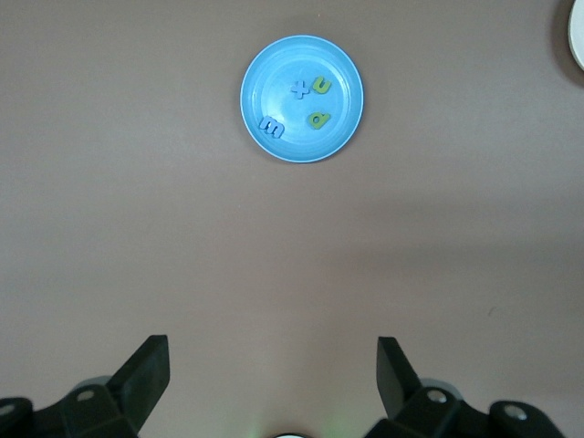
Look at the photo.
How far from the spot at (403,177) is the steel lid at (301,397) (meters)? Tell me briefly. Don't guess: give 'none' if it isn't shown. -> none
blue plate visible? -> Yep
